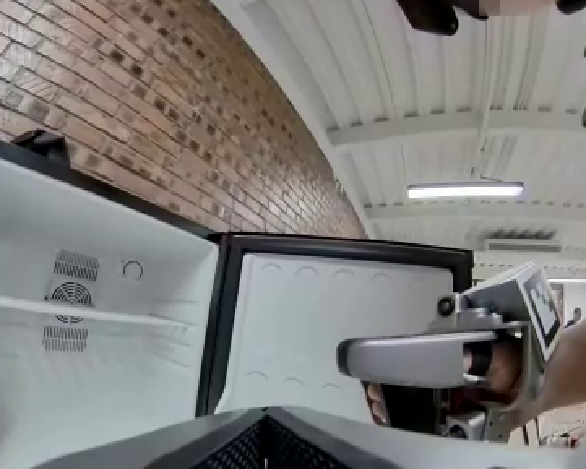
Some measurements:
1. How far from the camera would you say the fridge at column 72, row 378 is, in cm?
About 26.4 cm.
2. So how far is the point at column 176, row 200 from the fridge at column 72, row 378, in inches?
It's about 20.8 in.
